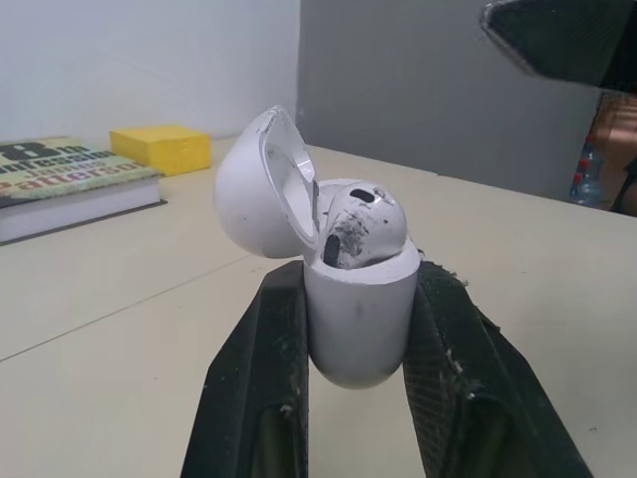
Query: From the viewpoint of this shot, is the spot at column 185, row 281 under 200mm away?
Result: No
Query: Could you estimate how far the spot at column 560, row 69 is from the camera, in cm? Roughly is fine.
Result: 12cm
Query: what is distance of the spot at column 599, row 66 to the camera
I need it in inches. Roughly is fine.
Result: 5in
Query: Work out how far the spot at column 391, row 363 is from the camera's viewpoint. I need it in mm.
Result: 77mm
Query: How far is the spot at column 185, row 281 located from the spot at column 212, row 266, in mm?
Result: 31mm
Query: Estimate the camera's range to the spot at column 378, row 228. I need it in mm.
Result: 71mm
